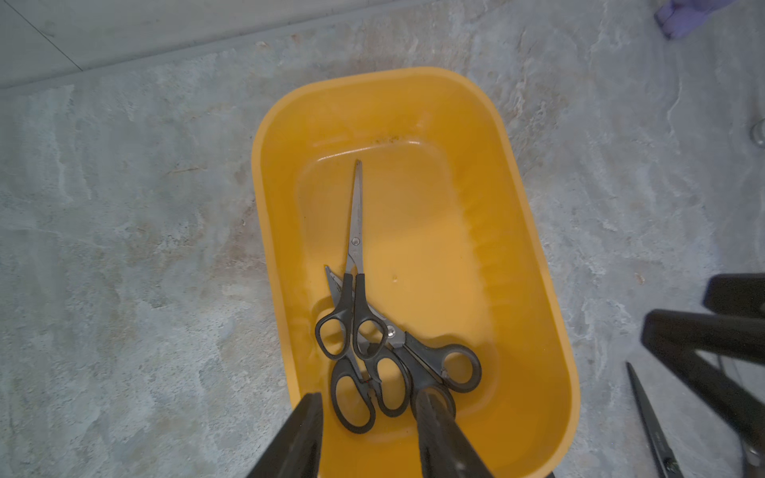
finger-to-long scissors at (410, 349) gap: 0.112 m
